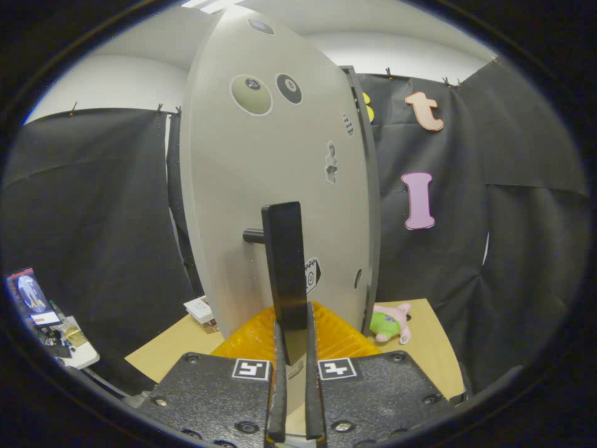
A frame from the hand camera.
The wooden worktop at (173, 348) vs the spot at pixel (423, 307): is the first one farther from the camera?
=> no
